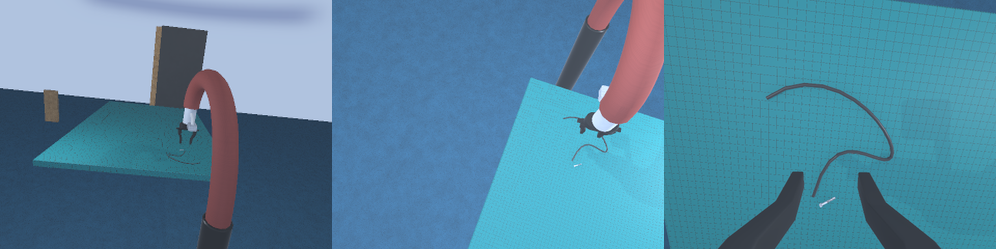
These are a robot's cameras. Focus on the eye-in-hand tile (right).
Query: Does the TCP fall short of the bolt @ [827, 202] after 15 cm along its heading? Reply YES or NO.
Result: NO.
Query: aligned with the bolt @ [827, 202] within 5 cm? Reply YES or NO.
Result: NO.
